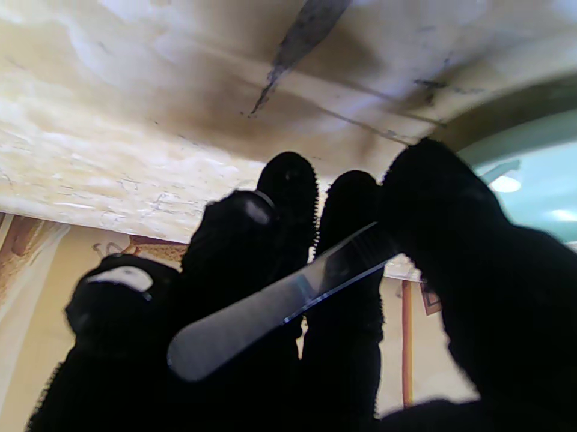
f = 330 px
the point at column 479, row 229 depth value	6.7 cm
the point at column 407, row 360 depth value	39.7 cm
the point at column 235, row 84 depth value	9.8 cm
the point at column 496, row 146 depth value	9.6 cm
